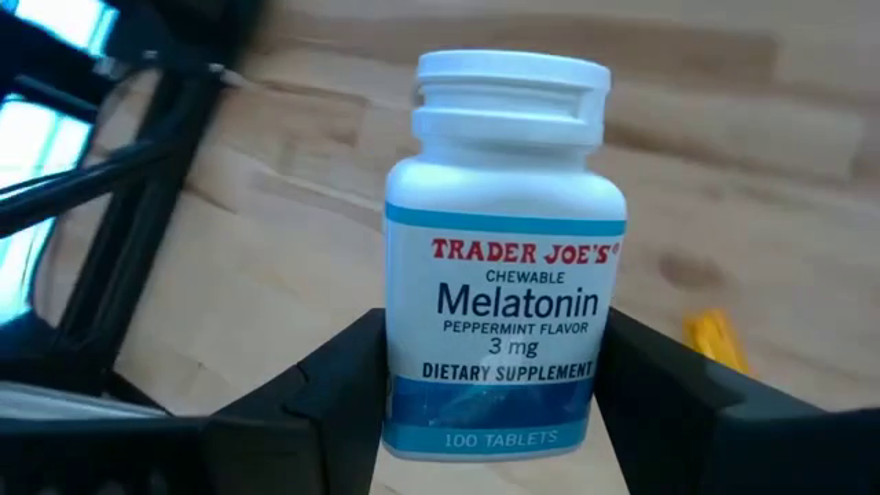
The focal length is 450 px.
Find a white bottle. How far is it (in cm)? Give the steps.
Pixel: (505, 219)
Edges: (503, 458), (506, 53)
Apparent size = √((506 − 503)² + (458 − 53)²) = 405 px
Actual size ≈ 7.6 cm
Depth = focal length × actual size / apparent size = 450 × 7.6 / 405 = 8.4 cm
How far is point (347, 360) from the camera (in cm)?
7.6
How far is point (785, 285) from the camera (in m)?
0.235
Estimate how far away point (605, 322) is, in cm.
9.2
